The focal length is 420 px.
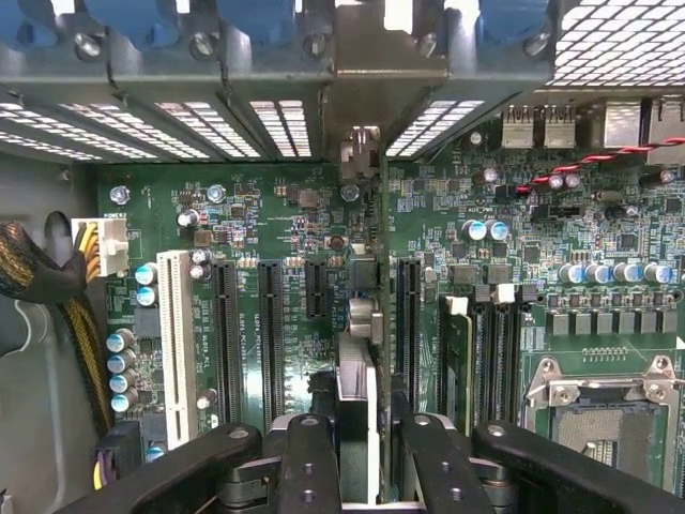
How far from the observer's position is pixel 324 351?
19.2 centimetres

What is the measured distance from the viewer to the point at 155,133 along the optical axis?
12.1 centimetres

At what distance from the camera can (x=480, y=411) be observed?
19.7 cm

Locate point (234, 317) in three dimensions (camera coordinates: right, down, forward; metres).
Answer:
(-0.047, 0.025, 0.188)

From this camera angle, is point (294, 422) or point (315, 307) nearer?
point (294, 422)

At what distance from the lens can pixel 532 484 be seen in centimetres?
9.2

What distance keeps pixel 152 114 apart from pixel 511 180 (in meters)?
0.15

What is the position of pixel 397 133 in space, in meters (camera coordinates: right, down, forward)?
(0.017, -0.038, 0.125)

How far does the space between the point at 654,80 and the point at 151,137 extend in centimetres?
16.9

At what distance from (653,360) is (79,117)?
0.25 metres

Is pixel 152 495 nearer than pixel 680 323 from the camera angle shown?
Yes

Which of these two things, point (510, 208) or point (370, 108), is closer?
point (370, 108)

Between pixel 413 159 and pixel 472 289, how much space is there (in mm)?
63

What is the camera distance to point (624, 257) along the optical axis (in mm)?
194

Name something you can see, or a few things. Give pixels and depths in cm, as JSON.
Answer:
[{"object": "empty processor socket", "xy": [605, 429], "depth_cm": 20.0}, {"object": "gpu", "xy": [359, 369], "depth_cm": 13.1}]

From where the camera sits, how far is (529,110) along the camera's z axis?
0.17 metres

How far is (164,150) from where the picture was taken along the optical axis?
0.15m

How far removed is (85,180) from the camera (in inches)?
7.10
